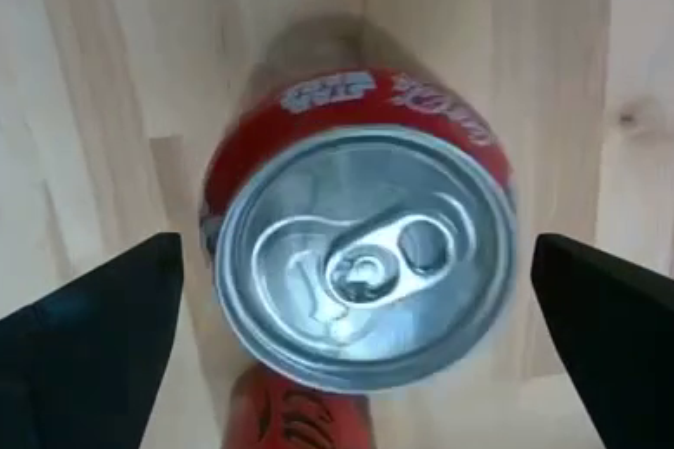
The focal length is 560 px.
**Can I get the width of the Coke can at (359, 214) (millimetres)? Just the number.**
61

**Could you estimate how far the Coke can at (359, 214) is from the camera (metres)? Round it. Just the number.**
0.10

